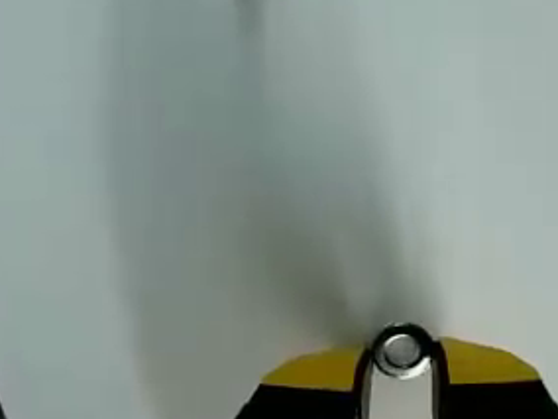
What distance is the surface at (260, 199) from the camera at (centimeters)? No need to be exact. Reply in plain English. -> 13 cm.
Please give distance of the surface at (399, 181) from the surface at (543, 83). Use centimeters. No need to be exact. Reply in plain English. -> My estimate is 7 cm.
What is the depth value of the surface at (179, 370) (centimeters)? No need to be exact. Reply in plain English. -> That's 13 cm.
